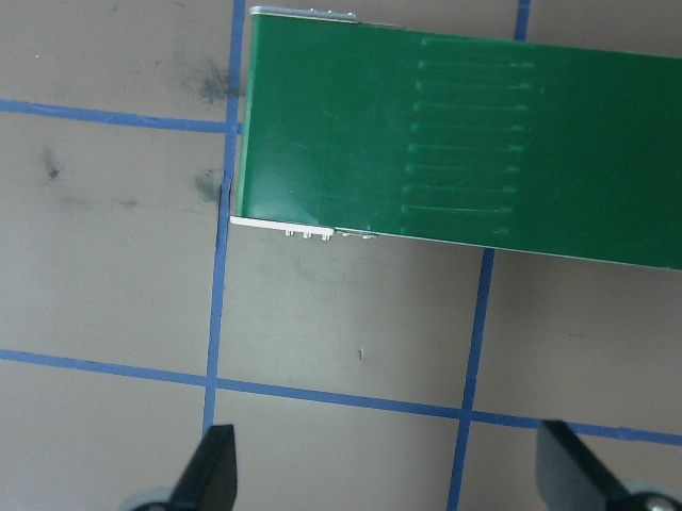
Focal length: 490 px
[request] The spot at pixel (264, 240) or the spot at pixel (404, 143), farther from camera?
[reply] The spot at pixel (264, 240).
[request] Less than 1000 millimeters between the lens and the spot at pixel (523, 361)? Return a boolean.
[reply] True
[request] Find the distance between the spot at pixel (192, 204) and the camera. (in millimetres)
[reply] 451 millimeters.
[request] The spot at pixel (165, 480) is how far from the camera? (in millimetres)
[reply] 482 millimeters.
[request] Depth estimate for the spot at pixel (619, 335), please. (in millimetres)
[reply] 437 millimeters.
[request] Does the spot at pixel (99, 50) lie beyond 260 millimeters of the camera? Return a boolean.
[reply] True
